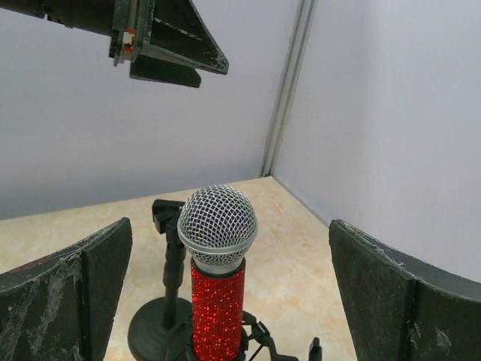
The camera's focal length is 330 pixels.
What is the remaining forward travel for the fingers to reach the red microphone?
a: 1.5 cm
b: 3.1 cm
-> b: 3.1 cm
Is the round-base stand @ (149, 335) inside 25 cm of the manipulator's finger tips?
a: No
b: Yes
-> a: No
Could you work out how far sideways the hand must move to line up with the red microphone in centimeters?
-> 0.9 cm to the left
